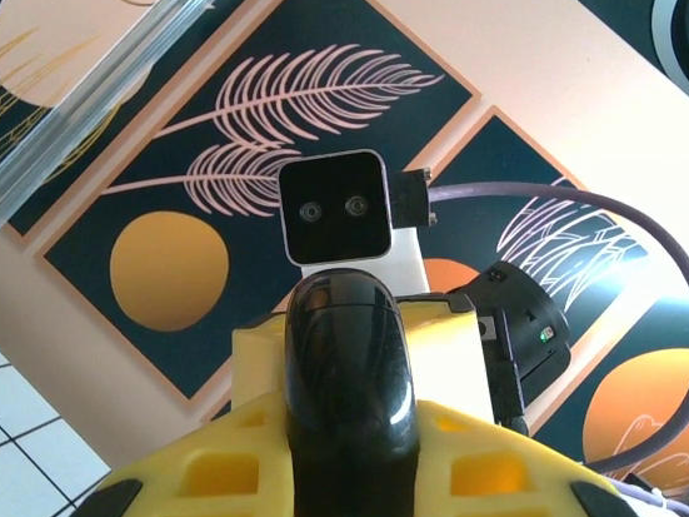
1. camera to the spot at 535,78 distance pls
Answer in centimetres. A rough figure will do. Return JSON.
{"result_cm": 74}
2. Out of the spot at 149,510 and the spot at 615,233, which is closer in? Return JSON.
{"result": "spot at 149,510"}
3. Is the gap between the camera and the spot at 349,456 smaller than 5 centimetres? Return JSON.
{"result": false}
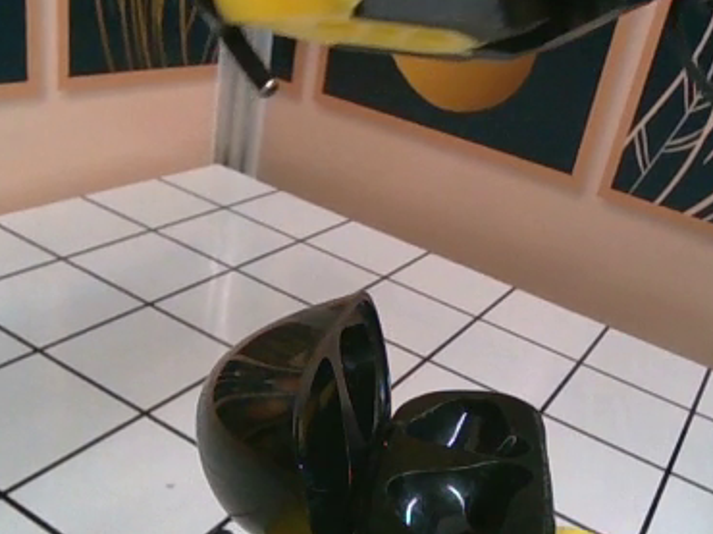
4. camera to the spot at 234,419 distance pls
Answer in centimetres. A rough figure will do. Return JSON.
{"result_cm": 8}
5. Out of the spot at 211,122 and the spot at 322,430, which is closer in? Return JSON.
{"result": "spot at 322,430"}
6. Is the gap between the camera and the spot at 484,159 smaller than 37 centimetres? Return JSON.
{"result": false}
